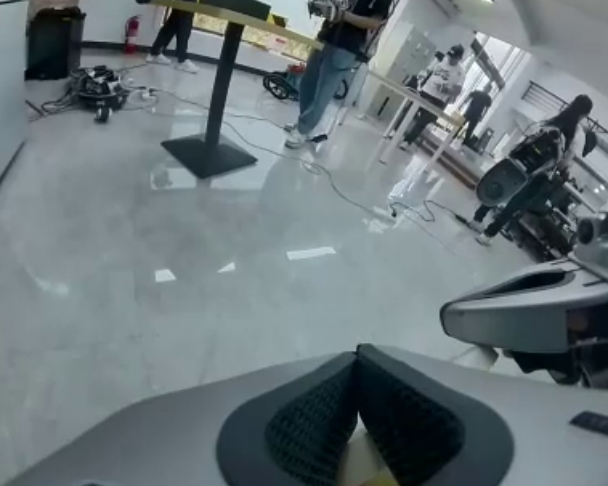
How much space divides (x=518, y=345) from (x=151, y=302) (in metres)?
0.806

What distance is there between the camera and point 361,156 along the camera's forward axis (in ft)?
6.988

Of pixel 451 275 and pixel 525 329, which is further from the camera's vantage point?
pixel 451 275

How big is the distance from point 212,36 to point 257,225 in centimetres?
341.9

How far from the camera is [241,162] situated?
50.88 inches

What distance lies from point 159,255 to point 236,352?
0.405 meters

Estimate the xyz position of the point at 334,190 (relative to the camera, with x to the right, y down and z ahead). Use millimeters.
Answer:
(184, -330, 1474)

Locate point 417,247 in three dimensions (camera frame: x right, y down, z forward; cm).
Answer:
(67.1, 3.3, 133.1)

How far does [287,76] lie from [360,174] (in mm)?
1778

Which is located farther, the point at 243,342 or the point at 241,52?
the point at 241,52

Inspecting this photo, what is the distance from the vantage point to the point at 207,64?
2848 mm

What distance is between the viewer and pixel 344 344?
0.765 metres

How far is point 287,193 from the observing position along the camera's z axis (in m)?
1.270

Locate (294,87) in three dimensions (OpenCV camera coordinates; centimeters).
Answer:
(-16.6, -179.6, 253.6)

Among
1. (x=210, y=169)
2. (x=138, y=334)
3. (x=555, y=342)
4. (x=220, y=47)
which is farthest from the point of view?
(x=220, y=47)

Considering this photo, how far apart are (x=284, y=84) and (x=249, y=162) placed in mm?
1748

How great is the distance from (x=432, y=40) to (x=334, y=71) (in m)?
4.060

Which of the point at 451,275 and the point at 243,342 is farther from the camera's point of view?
the point at 451,275

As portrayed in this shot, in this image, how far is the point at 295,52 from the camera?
3262 mm

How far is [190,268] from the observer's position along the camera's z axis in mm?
786

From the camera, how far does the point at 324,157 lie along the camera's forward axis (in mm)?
1788

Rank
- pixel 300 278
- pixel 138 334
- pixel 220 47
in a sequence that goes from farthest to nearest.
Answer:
pixel 220 47, pixel 300 278, pixel 138 334

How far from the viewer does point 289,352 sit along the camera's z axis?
69.7 cm
